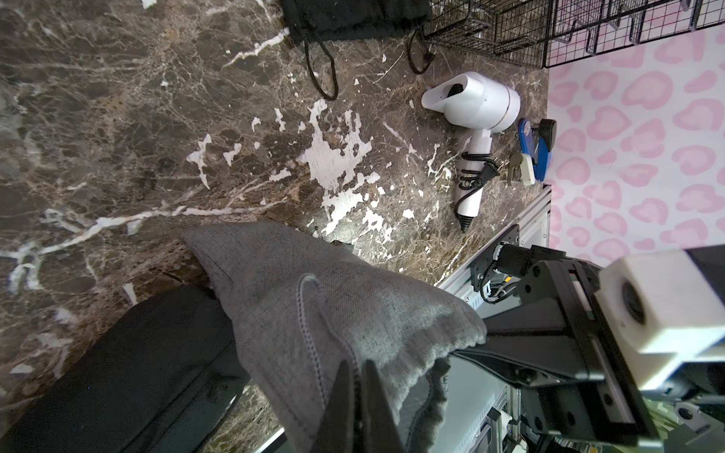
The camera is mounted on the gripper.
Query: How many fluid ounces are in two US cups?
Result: 16 fluid ounces
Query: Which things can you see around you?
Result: Grey cloth, hair dryer, black fabric items, wire rack
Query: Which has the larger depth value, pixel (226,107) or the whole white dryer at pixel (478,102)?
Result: whole white dryer at pixel (478,102)
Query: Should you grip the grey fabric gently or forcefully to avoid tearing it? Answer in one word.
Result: Gently
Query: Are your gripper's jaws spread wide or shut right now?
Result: Closed or nearly closed
